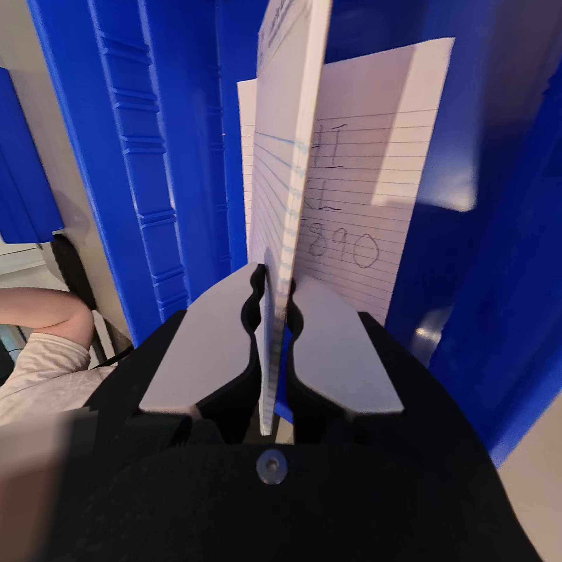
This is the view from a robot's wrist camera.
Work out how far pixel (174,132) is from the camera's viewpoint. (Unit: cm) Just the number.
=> 17.7
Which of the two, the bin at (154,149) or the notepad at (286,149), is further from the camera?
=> bin
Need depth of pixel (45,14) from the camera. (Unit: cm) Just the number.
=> 11.9
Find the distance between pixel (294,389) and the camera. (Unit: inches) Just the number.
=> 2.7
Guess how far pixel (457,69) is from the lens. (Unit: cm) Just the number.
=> 11.5
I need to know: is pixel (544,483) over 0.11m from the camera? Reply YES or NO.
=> YES
